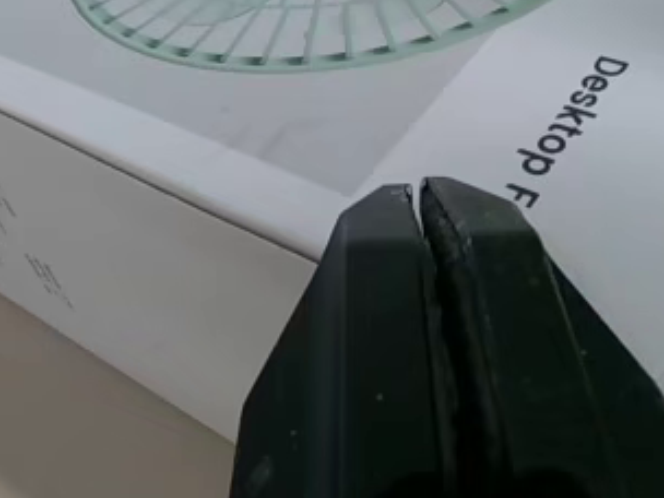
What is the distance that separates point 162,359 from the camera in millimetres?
176

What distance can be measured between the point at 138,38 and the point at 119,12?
0.010 metres

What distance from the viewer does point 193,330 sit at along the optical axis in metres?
0.155

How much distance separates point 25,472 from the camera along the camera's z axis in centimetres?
18.8

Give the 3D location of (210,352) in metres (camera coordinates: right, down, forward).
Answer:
(-0.021, 0.018, 0.157)

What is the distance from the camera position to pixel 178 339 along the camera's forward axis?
16.3 centimetres

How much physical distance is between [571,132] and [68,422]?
0.133m

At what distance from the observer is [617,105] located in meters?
0.113

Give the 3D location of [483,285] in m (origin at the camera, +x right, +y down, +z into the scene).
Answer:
(0.013, 0.003, 0.075)

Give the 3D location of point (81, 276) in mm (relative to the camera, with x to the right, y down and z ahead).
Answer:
(-49, 5, 172)

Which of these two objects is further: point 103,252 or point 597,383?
point 103,252

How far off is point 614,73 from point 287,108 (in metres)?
0.047

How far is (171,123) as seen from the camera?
12.6 centimetres

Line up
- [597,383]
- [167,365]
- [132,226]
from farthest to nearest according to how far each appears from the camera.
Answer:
[167,365] → [132,226] → [597,383]

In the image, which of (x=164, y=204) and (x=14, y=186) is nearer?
(x=164, y=204)

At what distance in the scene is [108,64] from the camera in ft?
0.456

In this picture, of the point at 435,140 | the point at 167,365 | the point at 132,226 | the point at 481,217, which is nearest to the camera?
the point at 481,217

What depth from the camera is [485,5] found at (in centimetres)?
13.3

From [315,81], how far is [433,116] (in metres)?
0.020

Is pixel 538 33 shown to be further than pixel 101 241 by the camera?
No

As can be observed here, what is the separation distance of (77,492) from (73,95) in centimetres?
8.8

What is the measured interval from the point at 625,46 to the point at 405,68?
3.2 cm

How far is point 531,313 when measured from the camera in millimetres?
71
